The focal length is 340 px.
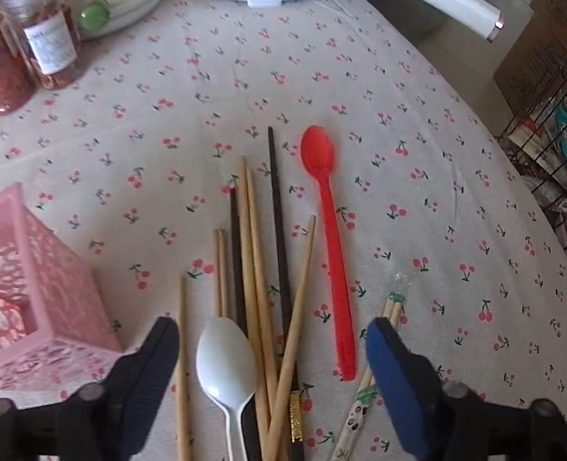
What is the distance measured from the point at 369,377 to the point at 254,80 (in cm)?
26.4

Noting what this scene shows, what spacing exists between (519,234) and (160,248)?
299mm

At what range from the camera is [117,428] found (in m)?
0.062

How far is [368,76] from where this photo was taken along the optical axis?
315mm

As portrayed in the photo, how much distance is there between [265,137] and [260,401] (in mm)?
195

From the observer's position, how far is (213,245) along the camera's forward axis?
220 millimetres

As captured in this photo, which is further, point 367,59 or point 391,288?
point 367,59

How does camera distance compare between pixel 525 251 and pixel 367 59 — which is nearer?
pixel 525 251

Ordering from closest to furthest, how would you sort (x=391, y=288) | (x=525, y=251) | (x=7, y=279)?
(x=7, y=279), (x=391, y=288), (x=525, y=251)

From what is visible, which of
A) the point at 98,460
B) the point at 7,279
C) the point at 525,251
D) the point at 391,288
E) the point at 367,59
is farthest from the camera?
the point at 367,59

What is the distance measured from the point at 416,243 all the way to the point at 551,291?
0.495 feet

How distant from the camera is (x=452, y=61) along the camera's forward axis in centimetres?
86.9

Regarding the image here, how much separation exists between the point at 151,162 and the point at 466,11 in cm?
34.3

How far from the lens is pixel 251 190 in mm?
238

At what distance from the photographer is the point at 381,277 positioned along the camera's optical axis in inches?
8.92

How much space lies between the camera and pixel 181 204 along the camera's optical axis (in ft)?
0.763

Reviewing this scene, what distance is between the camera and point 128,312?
19.6 cm

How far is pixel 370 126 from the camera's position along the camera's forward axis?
285mm

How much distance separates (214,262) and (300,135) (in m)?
0.129

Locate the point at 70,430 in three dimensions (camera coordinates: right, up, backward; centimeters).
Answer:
(-4.7, -4.4, -5.4)

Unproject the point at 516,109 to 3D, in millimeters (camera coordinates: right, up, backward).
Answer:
(714, 371, -805)

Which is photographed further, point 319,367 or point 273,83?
point 273,83

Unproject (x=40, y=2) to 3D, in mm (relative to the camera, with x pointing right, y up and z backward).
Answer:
(-202, 195, -180)
